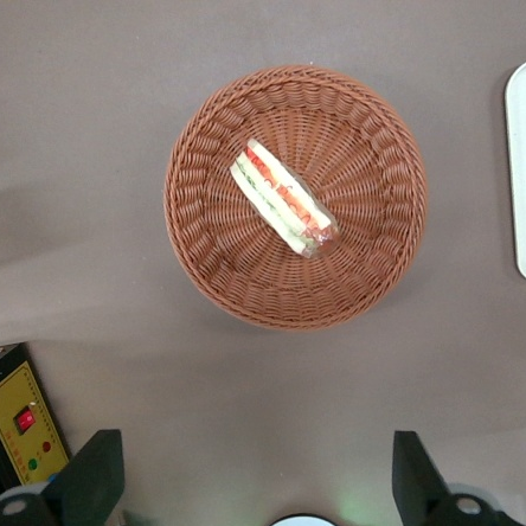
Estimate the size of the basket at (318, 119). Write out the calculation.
True size ≈ 28.8 cm
Edges: (212, 299), (379, 98)
Apparent size = √((379 - 212)² + (299 - 98)²) = 261 px
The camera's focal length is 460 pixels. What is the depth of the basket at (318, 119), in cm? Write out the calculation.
Distance from the camera = focal length · true size / apparent size = 460 · 28.8 / 261 = 50.8 cm
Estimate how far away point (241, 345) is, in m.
0.622
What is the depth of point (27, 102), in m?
0.526
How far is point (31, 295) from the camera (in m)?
0.598
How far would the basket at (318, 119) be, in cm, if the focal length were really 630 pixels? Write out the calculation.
Distance from the camera = focal length · true size / apparent size = 630 · 28.8 / 261 = 69.5 cm
